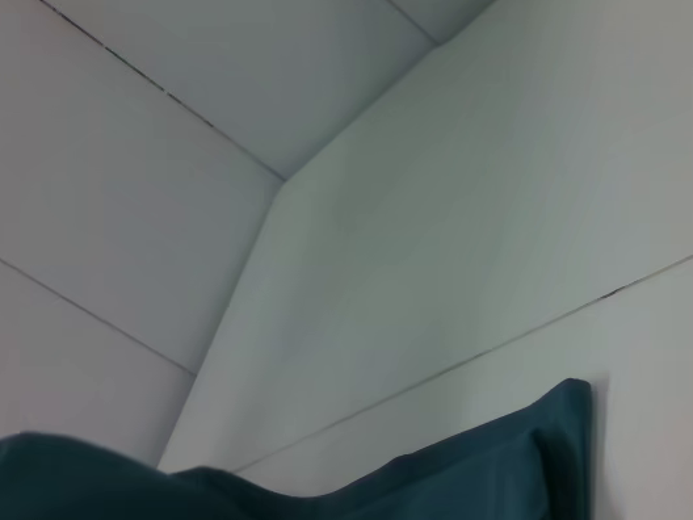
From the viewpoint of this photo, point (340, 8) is 1.041 m away.
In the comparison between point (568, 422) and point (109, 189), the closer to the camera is point (568, 422).
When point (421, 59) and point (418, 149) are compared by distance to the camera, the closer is point (418, 149).
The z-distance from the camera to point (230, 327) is 1.107 m.
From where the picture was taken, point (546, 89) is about 0.711 m away.
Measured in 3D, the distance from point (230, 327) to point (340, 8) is 0.455 m.
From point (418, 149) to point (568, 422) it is 0.512 m.
